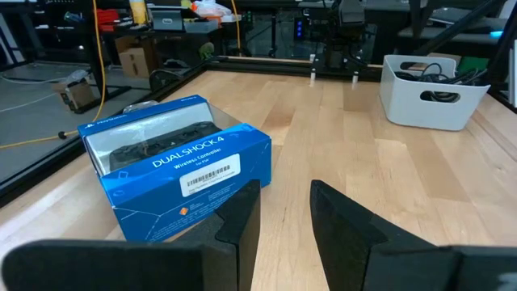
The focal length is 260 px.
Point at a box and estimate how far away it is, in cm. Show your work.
Position in the image: (176, 154)
Endpoints: (105, 190), (253, 127)
Apparent span = √((253 − 105)² + (190 − 127)²) = 161 px
Real span ≈ 16.8 cm
Distance from the camera = focal length × real span / apparent span = 260 × 16.8 / 161 = 27.1 cm
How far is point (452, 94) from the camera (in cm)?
43.7
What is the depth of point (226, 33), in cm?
239.1
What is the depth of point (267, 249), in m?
0.251
